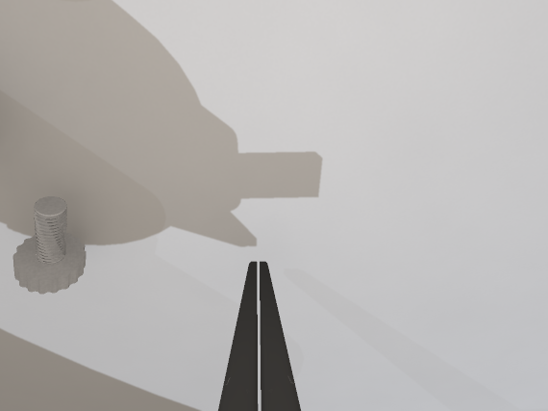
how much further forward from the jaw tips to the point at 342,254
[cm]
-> 0.7 cm
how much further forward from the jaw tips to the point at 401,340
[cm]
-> 0.6 cm
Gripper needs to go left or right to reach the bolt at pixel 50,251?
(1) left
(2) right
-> 1
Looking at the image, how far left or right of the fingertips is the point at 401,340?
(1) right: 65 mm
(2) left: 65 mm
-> 1
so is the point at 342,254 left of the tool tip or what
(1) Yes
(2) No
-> 2
